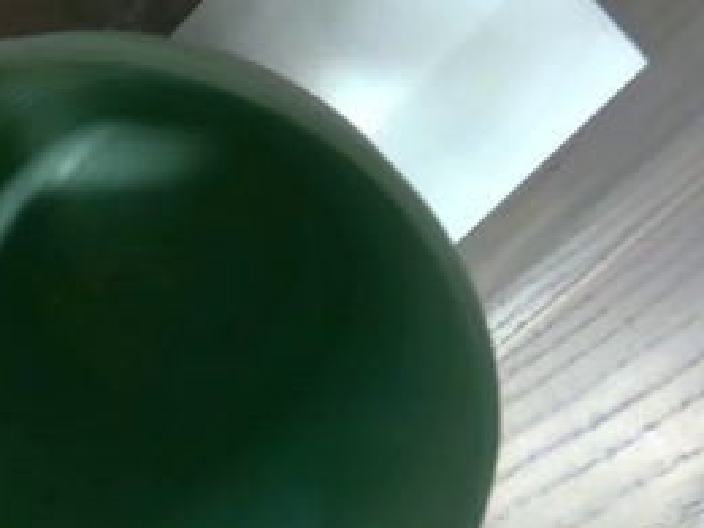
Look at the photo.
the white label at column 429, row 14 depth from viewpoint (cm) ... 18
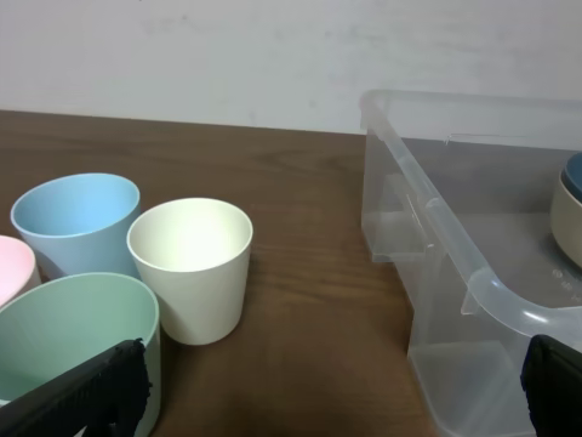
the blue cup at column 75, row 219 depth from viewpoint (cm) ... 31
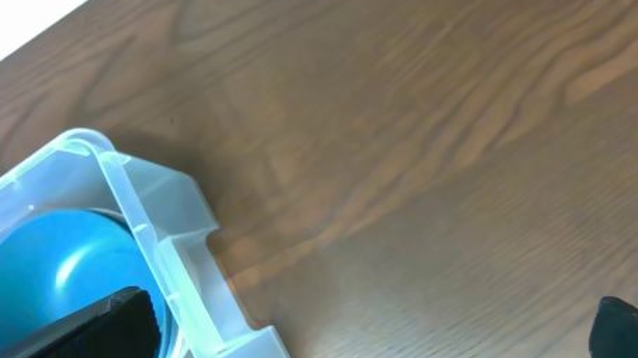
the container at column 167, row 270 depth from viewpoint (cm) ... 32
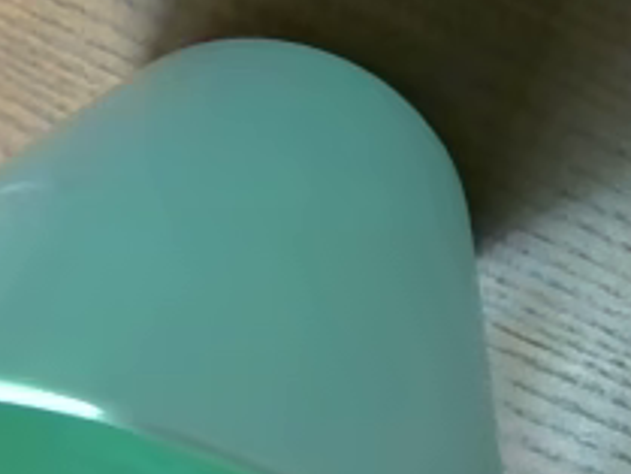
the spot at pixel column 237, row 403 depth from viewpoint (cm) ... 7
